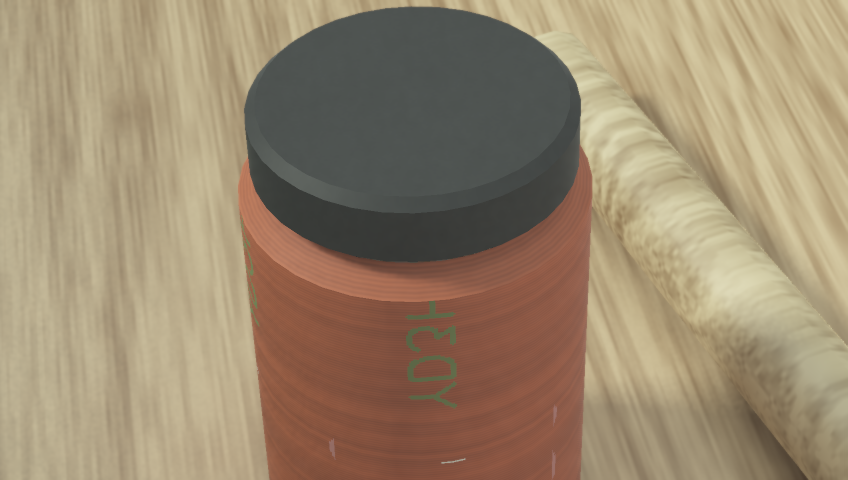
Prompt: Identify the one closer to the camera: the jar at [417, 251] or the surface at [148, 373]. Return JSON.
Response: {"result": "jar at [417, 251]"}

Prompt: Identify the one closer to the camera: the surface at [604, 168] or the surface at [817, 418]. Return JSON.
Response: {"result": "surface at [817, 418]"}

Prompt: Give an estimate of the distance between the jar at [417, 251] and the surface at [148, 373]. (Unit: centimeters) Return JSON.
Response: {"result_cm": 13.9}

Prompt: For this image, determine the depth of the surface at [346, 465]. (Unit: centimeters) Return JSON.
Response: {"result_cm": 37.4}

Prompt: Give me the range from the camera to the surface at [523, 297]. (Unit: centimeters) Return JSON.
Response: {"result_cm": 35.0}

